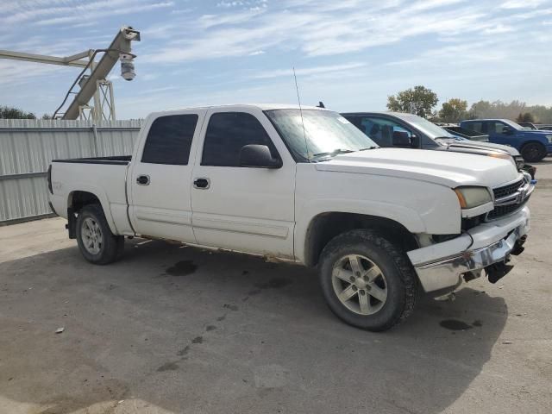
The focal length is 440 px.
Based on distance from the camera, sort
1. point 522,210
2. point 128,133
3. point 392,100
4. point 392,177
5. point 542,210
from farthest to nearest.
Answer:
point 392,100 > point 128,133 > point 542,210 > point 522,210 > point 392,177

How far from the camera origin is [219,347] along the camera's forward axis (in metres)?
3.64

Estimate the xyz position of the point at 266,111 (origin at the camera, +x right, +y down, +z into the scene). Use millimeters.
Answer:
(-89, -938, 4367)

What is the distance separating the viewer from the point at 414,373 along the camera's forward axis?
3154mm

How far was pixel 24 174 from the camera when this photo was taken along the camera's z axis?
32.0 feet

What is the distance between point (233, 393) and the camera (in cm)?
298

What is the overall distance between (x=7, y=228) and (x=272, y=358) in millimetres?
7912

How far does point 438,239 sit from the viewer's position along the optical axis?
3.45 metres

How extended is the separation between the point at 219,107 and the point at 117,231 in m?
2.21

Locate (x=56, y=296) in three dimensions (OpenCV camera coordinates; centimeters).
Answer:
(-248, 101, 500)

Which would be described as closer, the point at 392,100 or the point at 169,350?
the point at 169,350

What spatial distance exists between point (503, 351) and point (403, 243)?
3.62 ft

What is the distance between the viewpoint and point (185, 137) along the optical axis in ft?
16.1

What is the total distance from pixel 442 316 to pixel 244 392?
2.07 metres

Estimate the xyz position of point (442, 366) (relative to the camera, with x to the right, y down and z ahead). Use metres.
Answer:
(1.21, 1.16, 3.23)

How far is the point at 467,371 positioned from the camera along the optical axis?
124 inches

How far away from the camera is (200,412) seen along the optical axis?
2.79 m

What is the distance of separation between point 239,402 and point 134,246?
4671 millimetres

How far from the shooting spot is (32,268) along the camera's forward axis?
6141mm

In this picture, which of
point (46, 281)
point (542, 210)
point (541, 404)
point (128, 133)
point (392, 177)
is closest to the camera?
point (541, 404)

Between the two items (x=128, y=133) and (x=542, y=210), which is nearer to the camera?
(x=542, y=210)

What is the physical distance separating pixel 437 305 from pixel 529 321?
77 cm

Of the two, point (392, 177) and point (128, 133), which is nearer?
point (392, 177)
